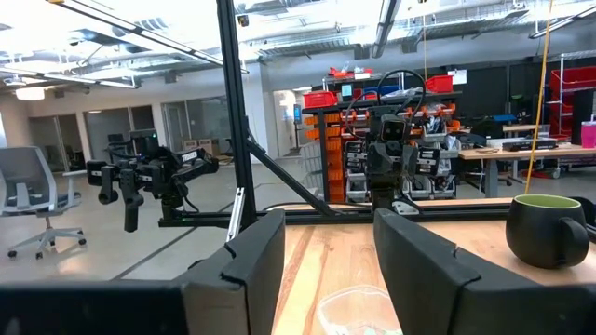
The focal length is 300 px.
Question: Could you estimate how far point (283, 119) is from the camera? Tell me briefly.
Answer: Along the camera's viewing axis, point (283, 119) is 576.5 centimeters out.

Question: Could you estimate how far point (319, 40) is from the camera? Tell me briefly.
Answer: Along the camera's viewing axis, point (319, 40) is 518.3 centimeters out.

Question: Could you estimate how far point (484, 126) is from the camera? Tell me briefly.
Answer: Along the camera's viewing axis, point (484, 126) is 343.3 centimeters out.

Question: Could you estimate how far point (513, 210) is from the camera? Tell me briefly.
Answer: Along the camera's viewing axis, point (513, 210) is 50.6 centimeters out.

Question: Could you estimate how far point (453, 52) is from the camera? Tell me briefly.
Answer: Along the camera's viewing axis, point (453, 52) is 492.0 centimeters out.

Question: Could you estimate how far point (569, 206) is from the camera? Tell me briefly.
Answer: Along the camera's viewing axis, point (569, 206) is 47.6 centimeters out.

